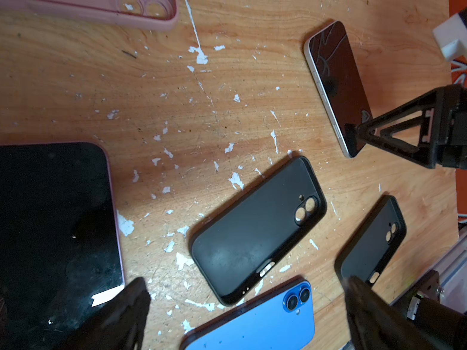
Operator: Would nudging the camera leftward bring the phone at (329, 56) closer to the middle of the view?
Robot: no
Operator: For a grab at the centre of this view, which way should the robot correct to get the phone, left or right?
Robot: right
